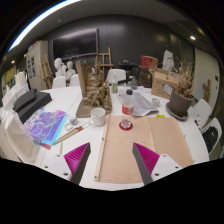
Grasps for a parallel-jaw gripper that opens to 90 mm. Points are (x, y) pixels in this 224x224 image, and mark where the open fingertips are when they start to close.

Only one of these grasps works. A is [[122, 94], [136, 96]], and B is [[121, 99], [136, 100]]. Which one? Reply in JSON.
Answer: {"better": "A", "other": "misses"}

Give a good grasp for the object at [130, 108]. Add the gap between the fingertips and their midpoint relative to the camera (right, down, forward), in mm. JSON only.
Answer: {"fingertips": [[121, 96], [137, 96]], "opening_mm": 76, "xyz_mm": [80, -72, 408]}

